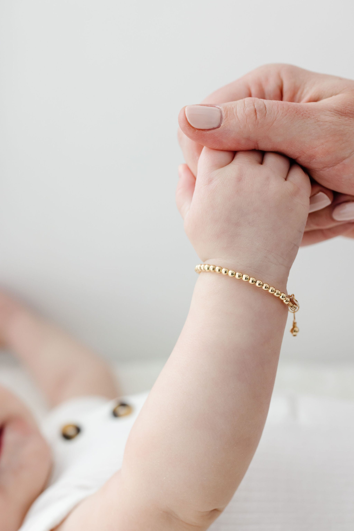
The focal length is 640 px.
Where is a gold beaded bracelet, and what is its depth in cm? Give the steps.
Pixel: (259, 284)
Opposite edges: (198, 264), (297, 310)
Apparent span = √((297 - 198)² + (310 - 264)²) = 109 px
True span ≈ 4.3 cm
Distance = focal length × true span / apparent span = 640 × 4.3 / 109 = 25.2 cm
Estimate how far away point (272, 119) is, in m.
0.261
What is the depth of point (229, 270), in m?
0.249
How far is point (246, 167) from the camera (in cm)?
26.1
